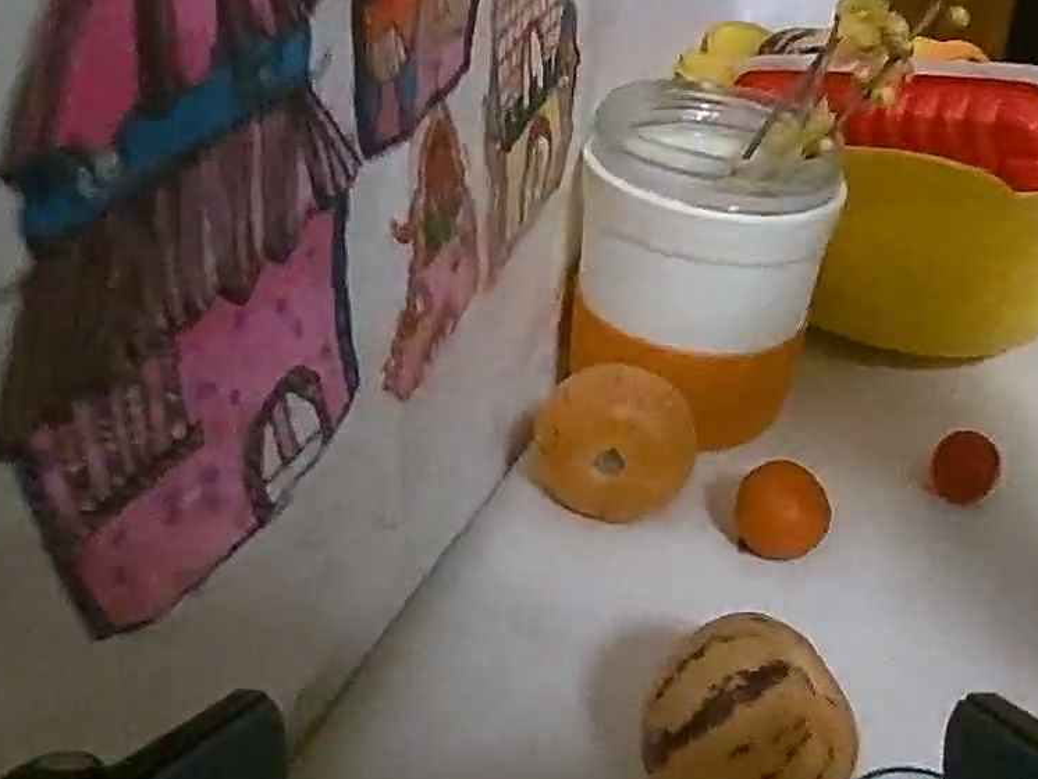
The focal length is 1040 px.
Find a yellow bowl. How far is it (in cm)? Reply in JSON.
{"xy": [941, 262], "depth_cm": 35.7}
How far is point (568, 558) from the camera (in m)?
0.30
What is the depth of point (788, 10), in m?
0.53
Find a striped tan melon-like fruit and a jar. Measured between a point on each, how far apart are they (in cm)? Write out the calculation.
Striped tan melon-like fruit: pixel (747, 726), depth ~ 20.2 cm
Jar: pixel (701, 255), depth ~ 29.7 cm
Offset in the image plane ~ 11.3 cm
Depth offset = 29.7 - 20.2 = 9.5 cm
Distance = sqrt(offset in the image plane**2 + depth offset**2) = sqrt(11.3**2 + 9.5**2) = 14.8 cm
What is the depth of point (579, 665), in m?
0.27
